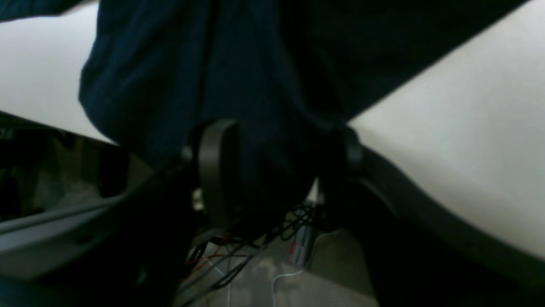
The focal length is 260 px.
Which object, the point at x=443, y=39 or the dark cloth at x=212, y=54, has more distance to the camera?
The dark cloth at x=212, y=54
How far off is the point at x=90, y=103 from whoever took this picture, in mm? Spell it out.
One hundred eighty-two millimetres
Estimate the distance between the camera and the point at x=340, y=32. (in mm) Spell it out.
One hundred thirteen millimetres
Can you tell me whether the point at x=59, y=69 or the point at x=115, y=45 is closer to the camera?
The point at x=115, y=45
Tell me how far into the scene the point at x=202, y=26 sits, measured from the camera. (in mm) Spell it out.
One hundred forty-five millimetres
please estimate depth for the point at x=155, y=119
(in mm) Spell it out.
One hundred sixty-two millimetres
